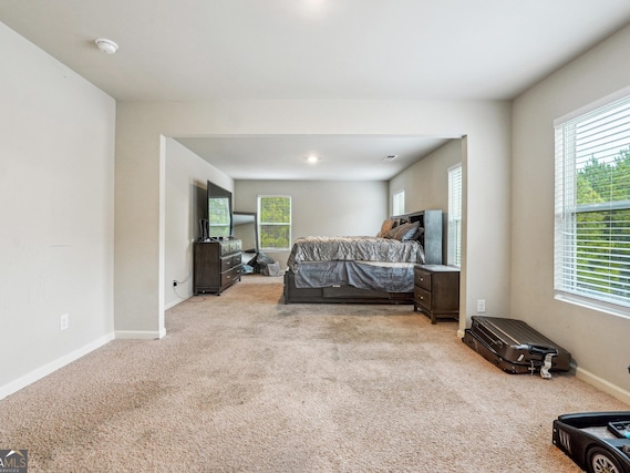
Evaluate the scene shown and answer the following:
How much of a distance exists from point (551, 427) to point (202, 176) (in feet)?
17.7

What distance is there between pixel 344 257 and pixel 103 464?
11.3ft

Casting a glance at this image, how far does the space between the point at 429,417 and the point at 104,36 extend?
3.12 meters

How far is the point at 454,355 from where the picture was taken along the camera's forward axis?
2.57 meters

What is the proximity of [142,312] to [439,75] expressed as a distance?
136 inches

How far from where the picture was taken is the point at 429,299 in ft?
11.6

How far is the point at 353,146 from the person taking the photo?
177 inches

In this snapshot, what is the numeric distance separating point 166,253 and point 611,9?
4709mm

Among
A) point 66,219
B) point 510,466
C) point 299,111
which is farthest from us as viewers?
point 299,111

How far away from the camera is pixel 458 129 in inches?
113

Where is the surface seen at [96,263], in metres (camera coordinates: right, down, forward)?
(-1.99, 0.24, 2.66)

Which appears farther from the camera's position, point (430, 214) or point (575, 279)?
point (430, 214)

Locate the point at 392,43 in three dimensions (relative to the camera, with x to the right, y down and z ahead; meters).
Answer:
(0.53, -1.31, 2.01)

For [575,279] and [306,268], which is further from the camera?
[306,268]

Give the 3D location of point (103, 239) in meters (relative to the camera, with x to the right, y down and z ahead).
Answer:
(-1.98, 0.03, 2.73)

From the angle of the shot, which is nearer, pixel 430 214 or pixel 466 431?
pixel 466 431

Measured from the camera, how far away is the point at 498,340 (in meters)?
2.36

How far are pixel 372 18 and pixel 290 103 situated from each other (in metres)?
1.23

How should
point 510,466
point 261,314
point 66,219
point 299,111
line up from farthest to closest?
point 261,314, point 299,111, point 66,219, point 510,466

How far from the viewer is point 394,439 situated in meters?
1.50

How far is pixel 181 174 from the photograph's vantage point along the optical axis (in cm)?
448

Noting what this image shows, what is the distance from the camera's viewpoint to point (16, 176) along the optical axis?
1912 mm

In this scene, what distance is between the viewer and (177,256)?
4409mm
